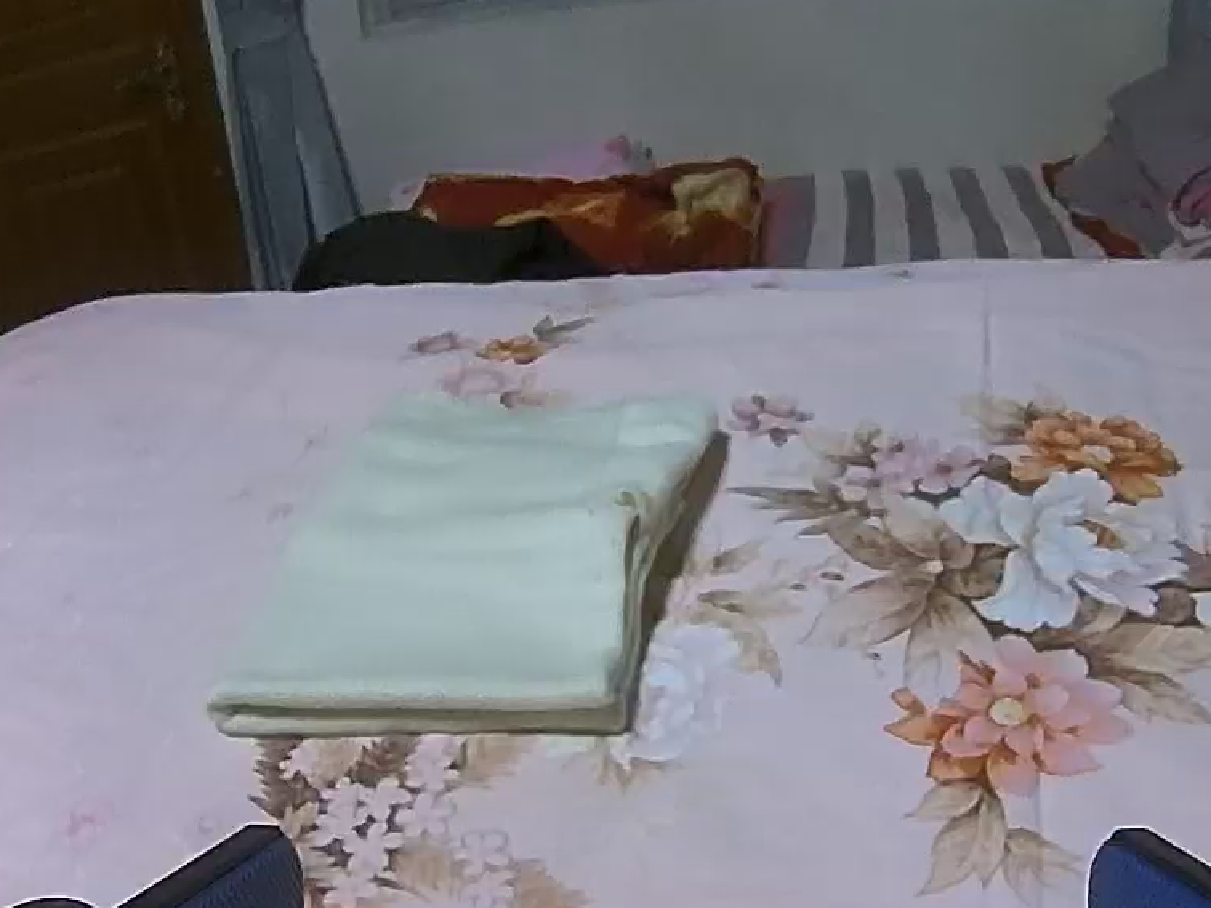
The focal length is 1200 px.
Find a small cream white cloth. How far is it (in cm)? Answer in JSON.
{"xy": [463, 580], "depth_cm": 52.5}
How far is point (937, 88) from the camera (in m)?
2.180
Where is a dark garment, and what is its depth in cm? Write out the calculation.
Location: (383, 249)
Edge pixels: (308, 253), (571, 241)
Size in pixels = √((571 − 308)² + (253 − 241)²) = 263 px
True size ≈ 36.3 cm
Distance from the camera = focal length × true size ÷ size in pixels = 1200 × 36.3 ÷ 263 = 165.6 cm
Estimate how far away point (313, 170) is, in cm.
221.3
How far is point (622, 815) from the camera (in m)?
0.426
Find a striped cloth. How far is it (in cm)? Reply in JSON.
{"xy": [891, 212], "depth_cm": 200.6}
